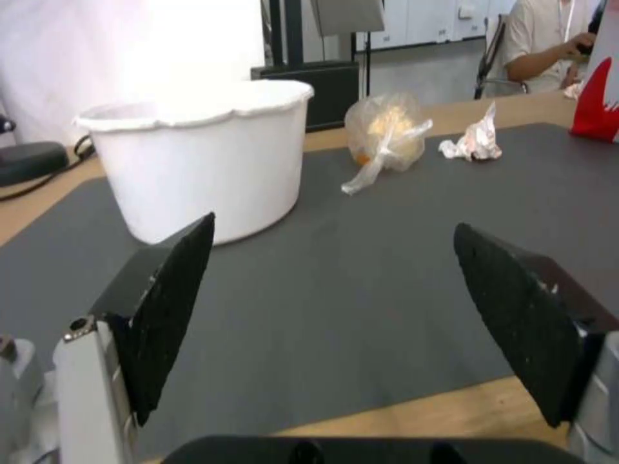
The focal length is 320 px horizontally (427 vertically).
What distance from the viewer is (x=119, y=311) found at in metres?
0.077

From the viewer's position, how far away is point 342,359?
18.0 cm

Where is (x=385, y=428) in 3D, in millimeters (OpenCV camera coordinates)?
(37, 71, 150)

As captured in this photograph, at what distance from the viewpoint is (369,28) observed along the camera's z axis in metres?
1.698

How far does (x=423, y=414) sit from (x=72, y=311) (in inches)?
9.32

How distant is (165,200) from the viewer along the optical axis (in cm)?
25.3

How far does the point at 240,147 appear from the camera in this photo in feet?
0.818

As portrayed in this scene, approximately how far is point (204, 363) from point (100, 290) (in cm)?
11.7

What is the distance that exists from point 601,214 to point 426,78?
120.66 inches

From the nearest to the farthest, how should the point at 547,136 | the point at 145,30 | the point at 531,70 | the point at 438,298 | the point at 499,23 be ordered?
1. the point at 438,298
2. the point at 547,136
3. the point at 145,30
4. the point at 531,70
5. the point at 499,23

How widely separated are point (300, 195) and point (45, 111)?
62.9 centimetres

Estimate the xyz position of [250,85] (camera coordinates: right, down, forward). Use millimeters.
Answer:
(-77, -146, 411)

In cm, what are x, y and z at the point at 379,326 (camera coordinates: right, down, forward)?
(4.5, 4.4, 19.8)

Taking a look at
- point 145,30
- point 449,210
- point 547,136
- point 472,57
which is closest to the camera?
point 449,210

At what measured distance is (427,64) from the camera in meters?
2.962

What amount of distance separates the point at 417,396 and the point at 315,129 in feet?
1.642

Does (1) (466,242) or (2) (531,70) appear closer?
(1) (466,242)

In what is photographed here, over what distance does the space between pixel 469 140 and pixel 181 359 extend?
39.9 cm

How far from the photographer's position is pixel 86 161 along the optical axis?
559mm

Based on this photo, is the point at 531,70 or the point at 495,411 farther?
the point at 531,70

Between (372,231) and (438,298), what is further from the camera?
(372,231)

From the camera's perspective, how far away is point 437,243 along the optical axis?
0.266m

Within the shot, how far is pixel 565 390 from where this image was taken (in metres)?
0.072
